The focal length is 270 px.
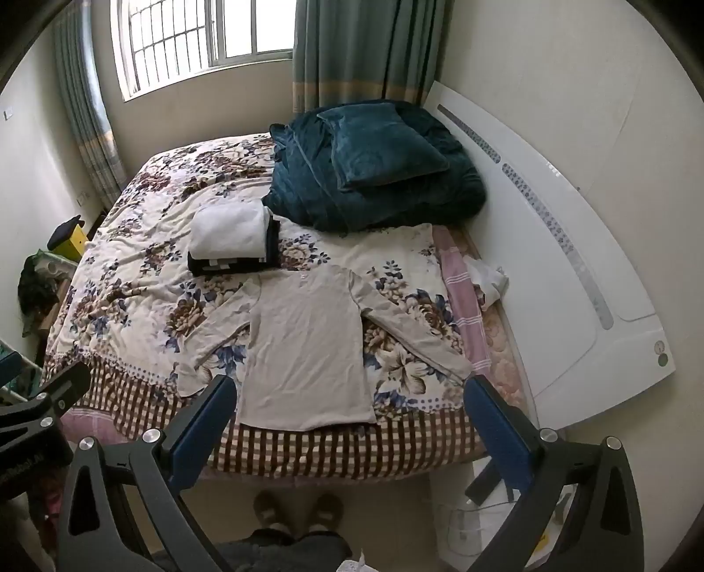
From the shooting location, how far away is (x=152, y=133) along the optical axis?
1.36 m

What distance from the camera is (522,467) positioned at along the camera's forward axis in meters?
0.06

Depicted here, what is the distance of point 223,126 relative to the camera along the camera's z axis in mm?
1492

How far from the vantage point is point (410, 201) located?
0.67 m

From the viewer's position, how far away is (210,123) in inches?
56.96

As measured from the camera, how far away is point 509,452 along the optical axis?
66 millimetres

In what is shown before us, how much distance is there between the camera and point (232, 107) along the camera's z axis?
1392 millimetres

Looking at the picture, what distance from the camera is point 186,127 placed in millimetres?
1418

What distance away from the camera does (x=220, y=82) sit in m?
1.21
